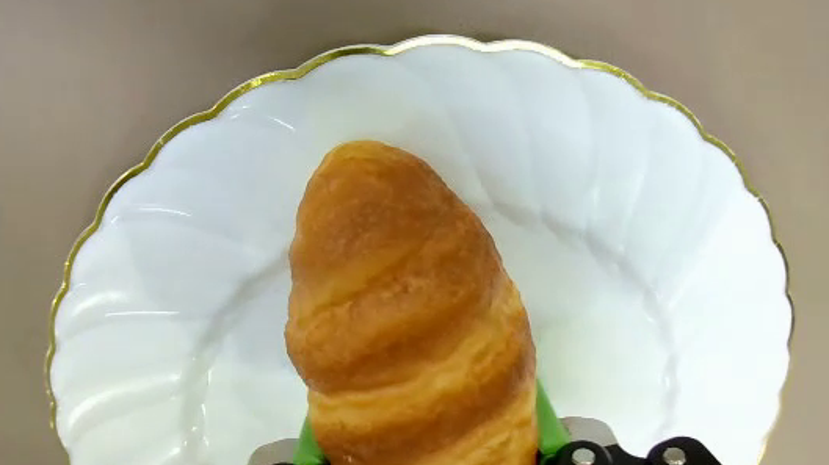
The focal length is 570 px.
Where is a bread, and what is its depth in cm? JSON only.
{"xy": [403, 353], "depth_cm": 10.2}
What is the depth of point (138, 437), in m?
0.145
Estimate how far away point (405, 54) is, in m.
0.112
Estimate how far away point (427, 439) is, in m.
0.102
